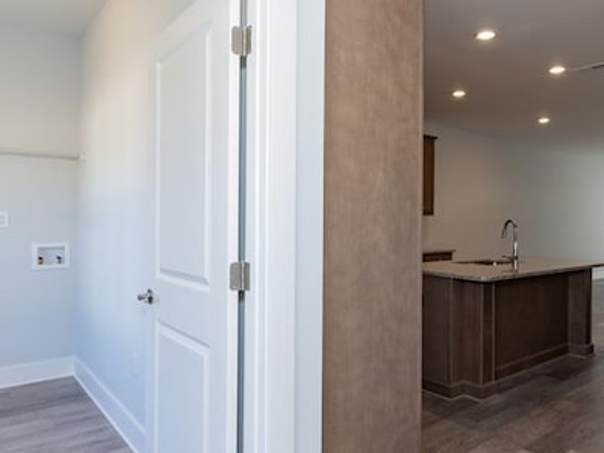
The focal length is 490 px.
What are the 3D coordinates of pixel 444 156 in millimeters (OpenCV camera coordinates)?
(2102, -1027, 7009)

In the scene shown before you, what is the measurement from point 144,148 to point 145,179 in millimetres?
170

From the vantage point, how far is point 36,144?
3.89 metres

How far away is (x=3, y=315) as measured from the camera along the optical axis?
3.80m

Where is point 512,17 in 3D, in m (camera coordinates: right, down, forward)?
(1.36, -1.35, 3.05)

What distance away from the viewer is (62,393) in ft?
11.9

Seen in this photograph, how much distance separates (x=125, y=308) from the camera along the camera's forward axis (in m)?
2.93

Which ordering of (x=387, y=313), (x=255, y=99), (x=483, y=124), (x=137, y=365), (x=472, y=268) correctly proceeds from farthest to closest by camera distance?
(x=483, y=124)
(x=472, y=268)
(x=137, y=365)
(x=387, y=313)
(x=255, y=99)

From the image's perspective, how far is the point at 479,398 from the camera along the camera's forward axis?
350 cm

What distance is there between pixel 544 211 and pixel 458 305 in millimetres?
6363

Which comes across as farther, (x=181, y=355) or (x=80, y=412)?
(x=80, y=412)

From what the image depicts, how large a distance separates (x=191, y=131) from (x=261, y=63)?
0.47 metres

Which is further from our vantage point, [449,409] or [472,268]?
[472,268]

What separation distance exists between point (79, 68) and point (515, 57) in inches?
139

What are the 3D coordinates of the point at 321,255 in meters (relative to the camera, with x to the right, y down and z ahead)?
(0.07, 0.10, 1.69)

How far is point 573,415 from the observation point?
10.3ft

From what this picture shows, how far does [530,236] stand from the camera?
341 inches

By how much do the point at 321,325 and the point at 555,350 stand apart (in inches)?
143

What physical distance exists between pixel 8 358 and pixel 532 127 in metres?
6.65

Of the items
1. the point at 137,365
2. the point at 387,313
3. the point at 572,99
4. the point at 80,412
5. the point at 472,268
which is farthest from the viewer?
the point at 572,99

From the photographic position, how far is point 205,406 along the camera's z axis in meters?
1.79

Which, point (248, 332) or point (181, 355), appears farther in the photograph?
point (181, 355)

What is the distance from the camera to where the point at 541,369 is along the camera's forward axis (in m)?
4.14
